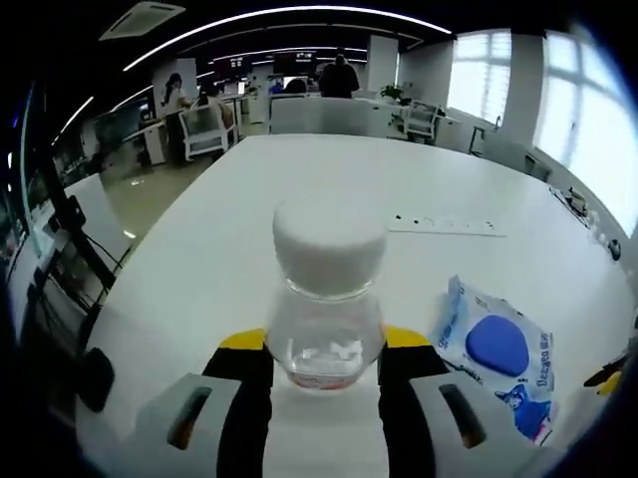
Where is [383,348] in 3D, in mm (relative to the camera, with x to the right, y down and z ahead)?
(26, 49, 82)

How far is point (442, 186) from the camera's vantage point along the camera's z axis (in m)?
0.468

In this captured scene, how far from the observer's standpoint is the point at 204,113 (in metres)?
1.601

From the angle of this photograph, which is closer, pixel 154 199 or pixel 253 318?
pixel 253 318

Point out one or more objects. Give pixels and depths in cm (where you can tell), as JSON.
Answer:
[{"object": "white table", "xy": [249, 219], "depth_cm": 34.0}, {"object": "clear water bottle", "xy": [325, 309]}, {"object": "wet-wipe pack", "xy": [495, 351]}, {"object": "white power strip", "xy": [444, 225], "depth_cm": 34.4}]

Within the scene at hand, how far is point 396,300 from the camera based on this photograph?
0.231 meters

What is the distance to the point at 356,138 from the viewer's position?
2.422ft

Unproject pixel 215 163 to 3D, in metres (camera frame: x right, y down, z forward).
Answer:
(-0.330, -0.222, 0.546)

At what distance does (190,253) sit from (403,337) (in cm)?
30.9

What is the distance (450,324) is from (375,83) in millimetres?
5373

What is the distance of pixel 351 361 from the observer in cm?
7.2

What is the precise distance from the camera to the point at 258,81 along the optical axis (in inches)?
105.95

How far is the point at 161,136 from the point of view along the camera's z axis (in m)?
2.522

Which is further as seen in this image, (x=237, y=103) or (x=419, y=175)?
(x=237, y=103)

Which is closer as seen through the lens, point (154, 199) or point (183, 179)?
point (154, 199)

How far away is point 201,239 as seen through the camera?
0.300m

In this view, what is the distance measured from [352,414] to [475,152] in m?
3.241

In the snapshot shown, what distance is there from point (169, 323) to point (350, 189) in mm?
392
